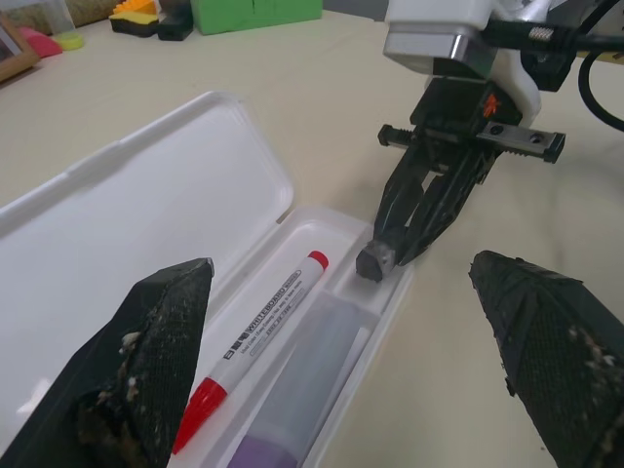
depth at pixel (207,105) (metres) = 0.224
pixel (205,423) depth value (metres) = 0.170
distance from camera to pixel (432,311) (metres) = 0.214
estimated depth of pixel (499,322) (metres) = 0.086
